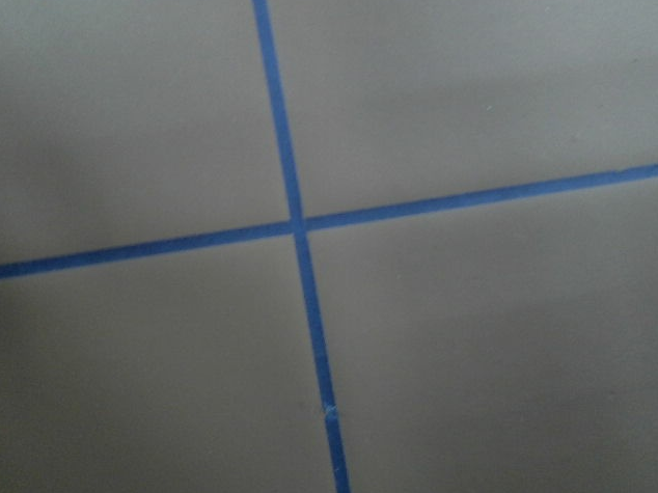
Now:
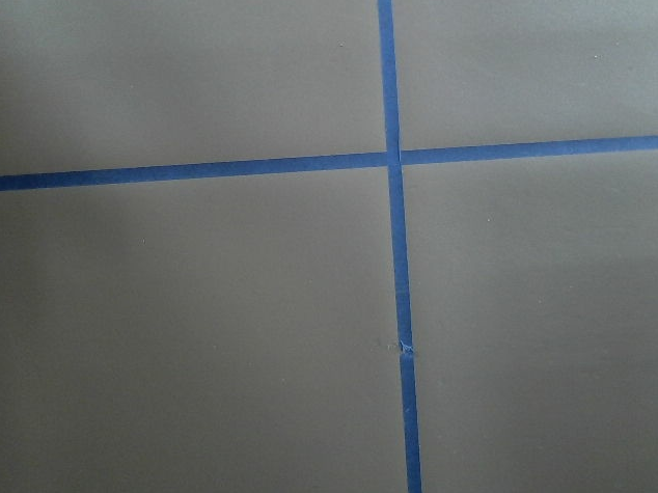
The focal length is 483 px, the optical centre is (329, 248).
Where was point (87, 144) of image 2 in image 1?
out of view
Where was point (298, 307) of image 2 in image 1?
[217, 381]
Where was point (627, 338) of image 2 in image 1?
[545, 379]
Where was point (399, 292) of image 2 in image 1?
[316, 356]
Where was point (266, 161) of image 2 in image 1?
[171, 240]
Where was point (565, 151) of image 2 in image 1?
[467, 202]
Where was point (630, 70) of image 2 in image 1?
[524, 117]
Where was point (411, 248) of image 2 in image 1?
[324, 312]
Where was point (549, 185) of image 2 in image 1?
[454, 237]
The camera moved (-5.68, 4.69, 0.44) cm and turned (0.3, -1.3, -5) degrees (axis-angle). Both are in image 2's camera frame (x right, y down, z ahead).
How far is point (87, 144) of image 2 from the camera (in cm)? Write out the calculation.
In image 1: out of view, so can't triangulate
Estimated depth ≈ 32.3 cm
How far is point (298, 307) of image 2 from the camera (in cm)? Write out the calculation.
In image 1: (217, 381)
Lens distortion: small
With the camera's turn undone = (217, 381) rotated by (-0.3, 1.3, 5) degrees = (217, 373)
Shift in x = 217 − 298 = -81 px
Pixels from centre = 217 − 329 = -112 px
Depth = (focal length × move right − pixels from centre × move ahead) / shift = (483 × (-5.68) − (-112) × 0.44) / (-81) = (-2743.44 − (-49.28)) / (-81) = -2694.16 / (-81) = 33.3 cm
